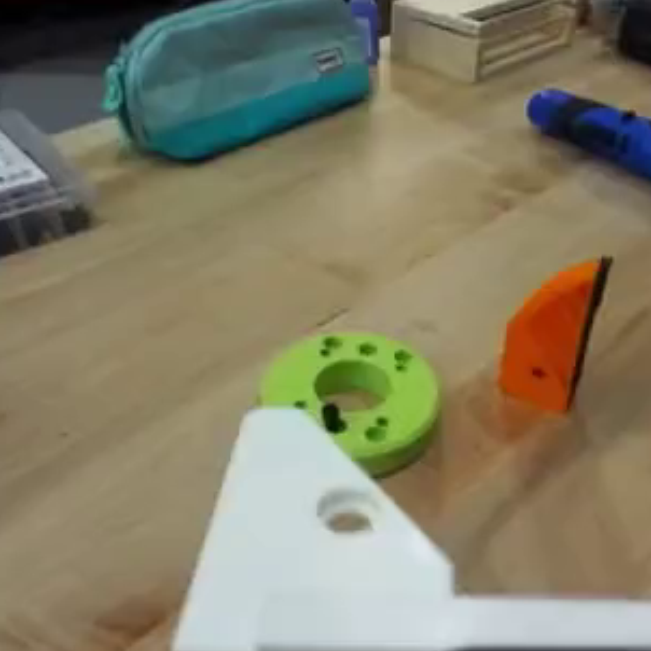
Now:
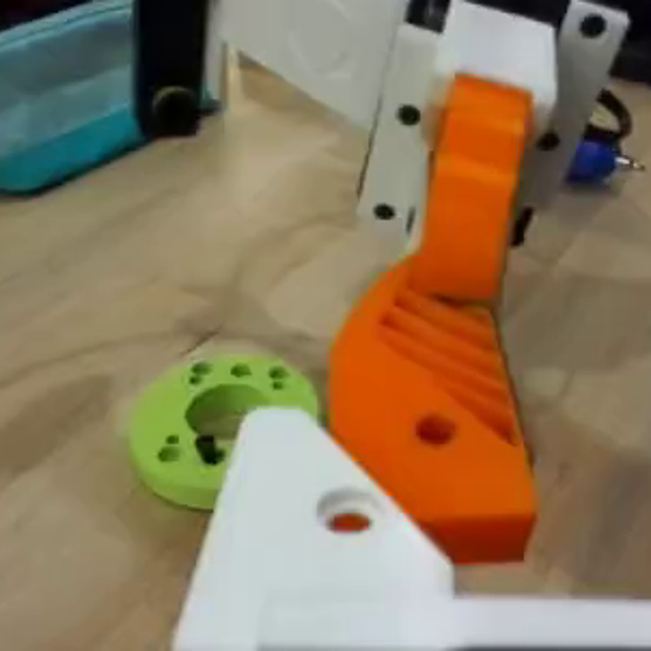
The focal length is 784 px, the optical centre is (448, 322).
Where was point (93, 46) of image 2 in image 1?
[263, 30]
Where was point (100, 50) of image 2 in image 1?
[268, 34]
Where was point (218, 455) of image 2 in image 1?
[340, 425]
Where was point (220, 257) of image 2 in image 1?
[358, 240]
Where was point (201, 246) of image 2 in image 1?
[341, 228]
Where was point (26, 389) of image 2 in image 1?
[174, 339]
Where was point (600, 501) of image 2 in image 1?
out of view
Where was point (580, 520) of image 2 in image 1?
out of view
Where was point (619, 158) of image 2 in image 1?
out of view
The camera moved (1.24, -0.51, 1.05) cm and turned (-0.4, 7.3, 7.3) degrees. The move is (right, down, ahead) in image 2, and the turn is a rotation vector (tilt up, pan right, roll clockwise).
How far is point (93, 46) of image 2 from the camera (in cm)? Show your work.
Match in image 1: (263, 30)
Lens distortion: small
Without the rotation = (263, 30) rotated by (0.4, -7.3, -7.3) degrees = (115, 45)
Parallax in x = 115 - 93 = 22 px
Pixels from centre = 115 - 448 = -333 px
Depth = (focal length · move right - pixels from centre · move ahead) / parallax = (784 · 1.24 - (-333) · 1.05) / 22 = (972.16 - (-349.65)) / 22 = 1321.81 / 22 = 60.1 cm
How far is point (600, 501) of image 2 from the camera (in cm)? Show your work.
Match in image 1: out of view, so can't triangulate
Estimated depth ≈ 37.2 cm
